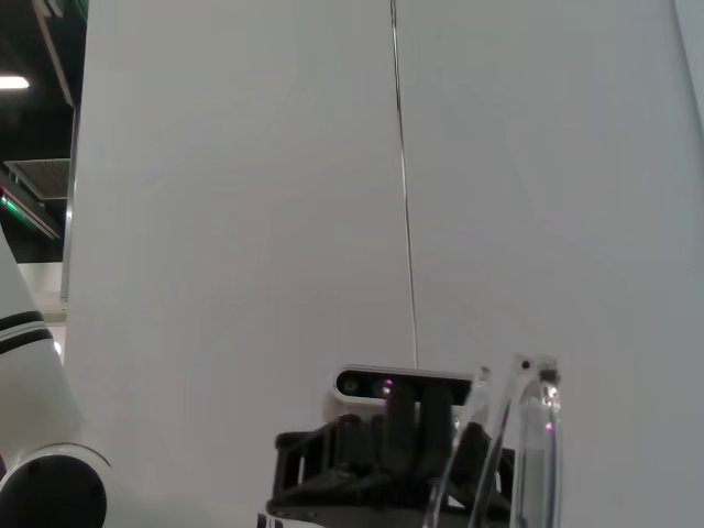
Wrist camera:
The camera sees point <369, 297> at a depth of seventy-eight centimetres.
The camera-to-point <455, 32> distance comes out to eighty-seven centimetres.
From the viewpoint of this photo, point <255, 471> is seventy-two centimetres away.
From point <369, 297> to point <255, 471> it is twenty-three centimetres.
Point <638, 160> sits eighty-two centimetres from the camera.
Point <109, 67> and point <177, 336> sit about thirty-seven centimetres from each other.
